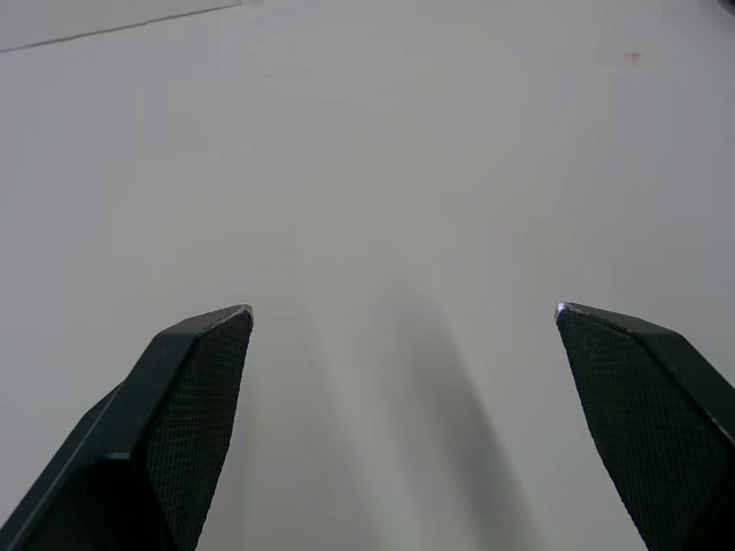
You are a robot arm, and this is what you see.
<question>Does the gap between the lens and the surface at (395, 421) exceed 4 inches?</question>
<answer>yes</answer>
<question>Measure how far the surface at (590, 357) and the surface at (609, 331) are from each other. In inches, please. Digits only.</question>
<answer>0.4</answer>
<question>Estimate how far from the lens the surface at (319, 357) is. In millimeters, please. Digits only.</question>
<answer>150</answer>
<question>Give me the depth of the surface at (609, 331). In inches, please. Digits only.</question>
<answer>3.1</answer>
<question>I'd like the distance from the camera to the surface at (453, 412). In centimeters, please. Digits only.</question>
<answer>13.9</answer>
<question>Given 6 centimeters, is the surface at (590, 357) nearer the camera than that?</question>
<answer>no</answer>
